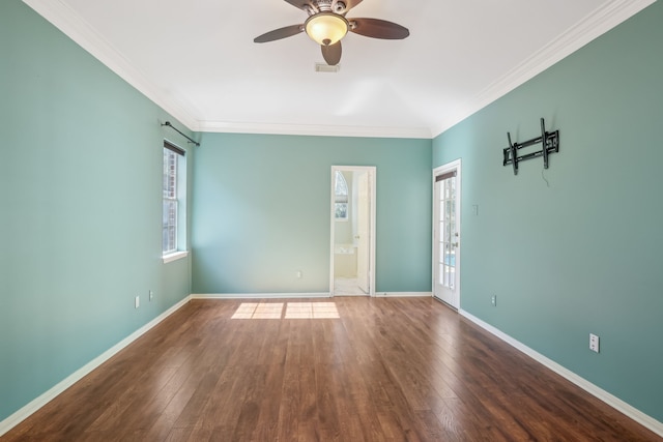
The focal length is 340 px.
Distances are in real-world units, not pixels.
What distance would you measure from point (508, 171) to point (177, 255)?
422 cm

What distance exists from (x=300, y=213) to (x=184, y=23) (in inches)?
126

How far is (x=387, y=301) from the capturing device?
16.9 ft

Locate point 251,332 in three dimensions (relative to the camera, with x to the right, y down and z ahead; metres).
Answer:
(-0.88, 1.23, 3.72)

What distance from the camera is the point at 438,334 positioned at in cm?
369

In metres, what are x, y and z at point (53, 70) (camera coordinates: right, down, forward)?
(-1.93, -1.04, 2.35)

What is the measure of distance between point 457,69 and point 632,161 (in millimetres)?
1736

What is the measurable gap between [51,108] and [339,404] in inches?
111

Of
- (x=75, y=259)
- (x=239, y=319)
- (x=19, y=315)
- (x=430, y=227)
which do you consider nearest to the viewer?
(x=19, y=315)

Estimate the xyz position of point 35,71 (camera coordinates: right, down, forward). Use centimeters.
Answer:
(-192, -97, 219)

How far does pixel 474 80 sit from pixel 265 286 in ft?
13.1

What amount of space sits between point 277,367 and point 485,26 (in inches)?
125

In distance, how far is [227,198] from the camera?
524cm

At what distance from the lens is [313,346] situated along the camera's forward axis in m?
3.34

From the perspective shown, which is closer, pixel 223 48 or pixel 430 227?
pixel 223 48

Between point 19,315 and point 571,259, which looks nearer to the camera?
point 19,315

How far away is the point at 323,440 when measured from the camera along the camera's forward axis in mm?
1908

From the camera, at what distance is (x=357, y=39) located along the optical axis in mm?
2781

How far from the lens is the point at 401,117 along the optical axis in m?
4.88

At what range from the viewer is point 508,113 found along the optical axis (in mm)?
3561

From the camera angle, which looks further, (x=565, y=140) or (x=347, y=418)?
(x=565, y=140)

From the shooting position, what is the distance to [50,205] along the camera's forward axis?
2.32m

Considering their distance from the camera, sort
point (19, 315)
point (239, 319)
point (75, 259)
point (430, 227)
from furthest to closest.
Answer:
1. point (430, 227)
2. point (239, 319)
3. point (75, 259)
4. point (19, 315)
